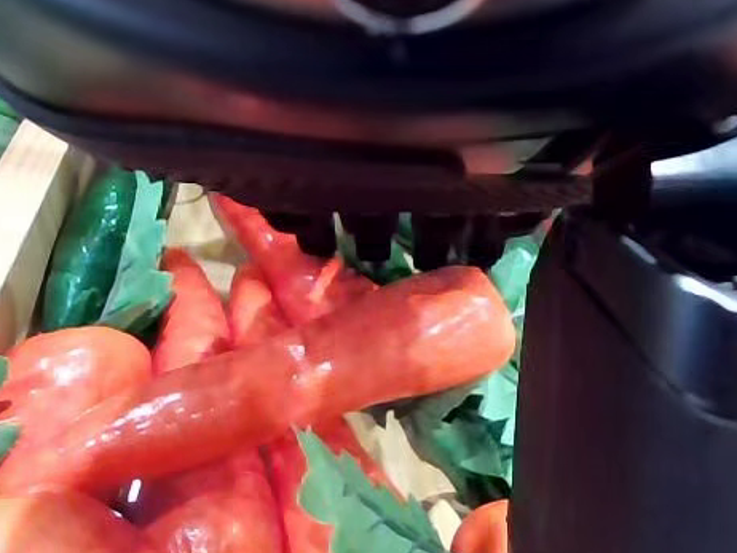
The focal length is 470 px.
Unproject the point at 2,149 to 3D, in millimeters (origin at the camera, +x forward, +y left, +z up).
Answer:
(198, 141, 49)

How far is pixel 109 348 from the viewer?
5.59 inches

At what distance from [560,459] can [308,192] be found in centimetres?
5.1

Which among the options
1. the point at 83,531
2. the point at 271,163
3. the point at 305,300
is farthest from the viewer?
the point at 305,300

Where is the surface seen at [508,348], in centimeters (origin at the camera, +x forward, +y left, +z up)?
(12.3, -3.7, -1.9)

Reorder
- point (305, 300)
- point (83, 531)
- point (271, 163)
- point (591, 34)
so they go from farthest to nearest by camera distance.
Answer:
point (305, 300)
point (83, 531)
point (271, 163)
point (591, 34)

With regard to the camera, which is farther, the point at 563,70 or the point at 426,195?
the point at 426,195

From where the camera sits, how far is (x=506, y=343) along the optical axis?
122mm

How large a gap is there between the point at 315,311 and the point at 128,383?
0.183 ft

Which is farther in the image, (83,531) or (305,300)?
(305,300)

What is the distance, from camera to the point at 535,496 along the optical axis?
6.6 centimetres

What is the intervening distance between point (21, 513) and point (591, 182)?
11.8 centimetres

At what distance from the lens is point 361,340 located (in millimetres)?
125

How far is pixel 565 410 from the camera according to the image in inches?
2.24

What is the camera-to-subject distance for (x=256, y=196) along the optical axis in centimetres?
8.2

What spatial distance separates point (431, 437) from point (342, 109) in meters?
0.132

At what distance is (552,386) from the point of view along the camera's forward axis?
0.062 m

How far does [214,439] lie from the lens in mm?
119

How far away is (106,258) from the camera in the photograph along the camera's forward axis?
0.175m

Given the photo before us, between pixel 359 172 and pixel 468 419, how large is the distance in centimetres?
11.6

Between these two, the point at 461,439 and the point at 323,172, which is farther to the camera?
the point at 461,439

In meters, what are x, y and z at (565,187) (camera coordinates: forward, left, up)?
(0.064, -0.027, 0.012)

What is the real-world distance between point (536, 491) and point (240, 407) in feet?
0.257
